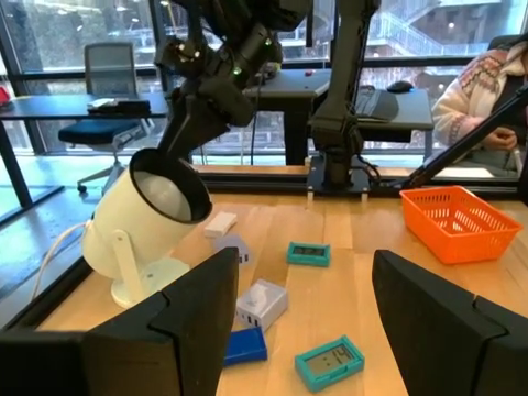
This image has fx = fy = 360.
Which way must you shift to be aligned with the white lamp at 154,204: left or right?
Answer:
That's left.
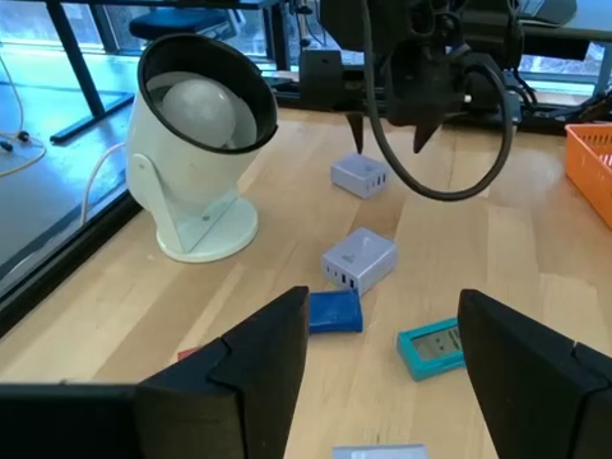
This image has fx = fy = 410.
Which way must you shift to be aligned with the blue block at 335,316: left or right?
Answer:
That's left.
